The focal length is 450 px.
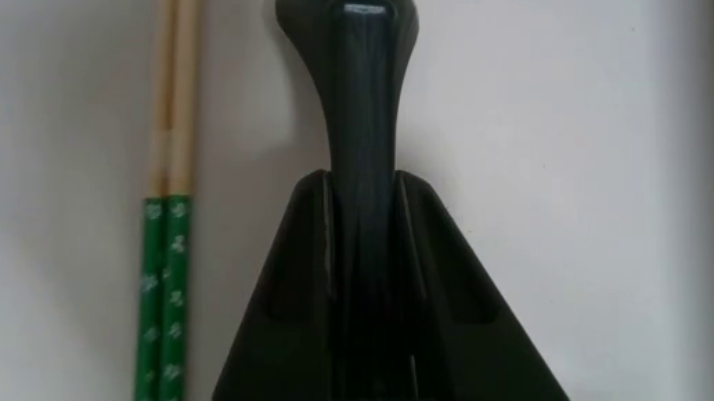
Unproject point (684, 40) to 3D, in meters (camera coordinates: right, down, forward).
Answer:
(0.124, -0.061, 0.178)

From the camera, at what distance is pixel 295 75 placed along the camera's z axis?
16.5 cm

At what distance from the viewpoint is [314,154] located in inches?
6.64

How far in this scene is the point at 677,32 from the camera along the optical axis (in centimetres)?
17.8

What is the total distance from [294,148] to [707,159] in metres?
0.15

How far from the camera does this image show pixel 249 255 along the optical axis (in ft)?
0.53

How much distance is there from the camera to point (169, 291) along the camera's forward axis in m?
0.15

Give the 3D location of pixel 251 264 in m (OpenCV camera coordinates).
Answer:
(-0.038, 0.023, 0.162)

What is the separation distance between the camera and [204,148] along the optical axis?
16.0cm

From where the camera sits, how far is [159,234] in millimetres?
151

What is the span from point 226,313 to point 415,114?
0.10 metres

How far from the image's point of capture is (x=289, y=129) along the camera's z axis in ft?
0.54

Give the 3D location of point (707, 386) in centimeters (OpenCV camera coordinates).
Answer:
(12.5, 6.6, 16.9)

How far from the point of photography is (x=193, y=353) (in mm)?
154
